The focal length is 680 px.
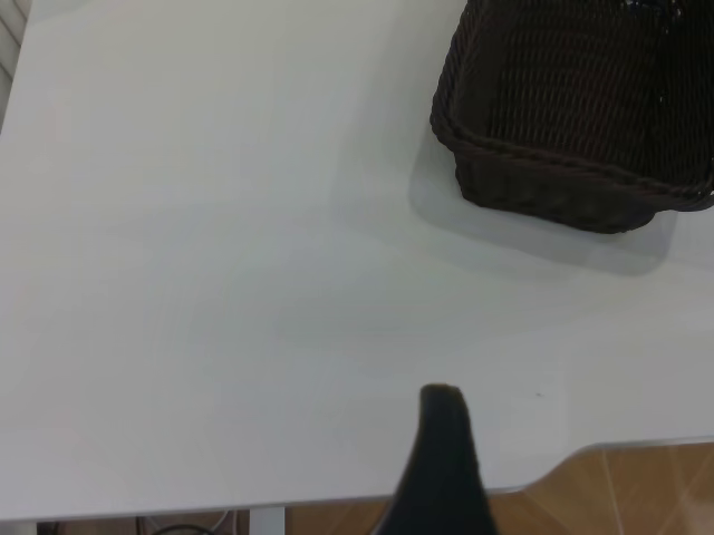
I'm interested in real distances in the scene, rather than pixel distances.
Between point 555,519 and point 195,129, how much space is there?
3.100 feet

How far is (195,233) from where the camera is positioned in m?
0.543

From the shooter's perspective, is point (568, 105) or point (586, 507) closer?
point (568, 105)

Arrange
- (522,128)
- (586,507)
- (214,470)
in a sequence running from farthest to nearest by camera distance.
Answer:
(586,507) > (522,128) > (214,470)

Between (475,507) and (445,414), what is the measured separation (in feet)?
0.082

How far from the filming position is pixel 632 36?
0.616 metres

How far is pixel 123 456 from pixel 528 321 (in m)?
0.300

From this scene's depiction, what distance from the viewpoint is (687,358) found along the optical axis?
0.490 meters

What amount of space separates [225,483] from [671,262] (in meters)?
0.364

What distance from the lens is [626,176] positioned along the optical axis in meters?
0.425

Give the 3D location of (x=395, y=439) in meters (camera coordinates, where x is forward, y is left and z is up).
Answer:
(0.468, -0.021, -0.113)

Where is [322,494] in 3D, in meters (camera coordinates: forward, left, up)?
(0.453, 0.027, -0.145)

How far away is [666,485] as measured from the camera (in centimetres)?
122.1

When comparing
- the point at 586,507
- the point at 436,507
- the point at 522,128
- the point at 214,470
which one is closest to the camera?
the point at 436,507

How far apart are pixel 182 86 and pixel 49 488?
0.348m

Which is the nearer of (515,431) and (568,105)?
(515,431)

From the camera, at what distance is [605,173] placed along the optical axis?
16.78 inches

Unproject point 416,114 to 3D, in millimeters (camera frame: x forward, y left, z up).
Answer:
(591, -45, 140)

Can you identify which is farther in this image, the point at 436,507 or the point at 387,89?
the point at 387,89

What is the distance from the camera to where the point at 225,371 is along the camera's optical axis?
49.2 centimetres

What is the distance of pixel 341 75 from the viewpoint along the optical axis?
612mm

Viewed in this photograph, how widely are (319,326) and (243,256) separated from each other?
0.085m

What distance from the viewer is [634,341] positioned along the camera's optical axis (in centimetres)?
49.6
